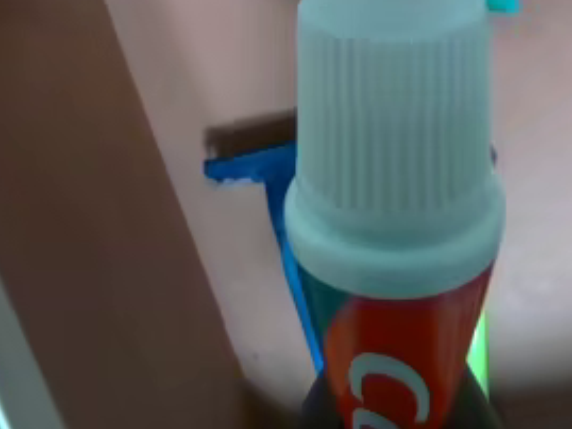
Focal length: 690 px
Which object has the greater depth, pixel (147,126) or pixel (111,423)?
pixel (147,126)

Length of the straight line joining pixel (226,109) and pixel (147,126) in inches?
Estimated: 0.9 inches.

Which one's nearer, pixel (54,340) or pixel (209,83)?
The closer one is pixel (54,340).

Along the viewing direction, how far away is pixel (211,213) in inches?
Its depth is about 8.0 inches.

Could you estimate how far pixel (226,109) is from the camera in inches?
Pixel (226,109) sits about 7.6 inches away.

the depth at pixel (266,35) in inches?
Looks like 7.3 inches.

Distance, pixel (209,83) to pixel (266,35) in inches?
My estimate is 0.8 inches.

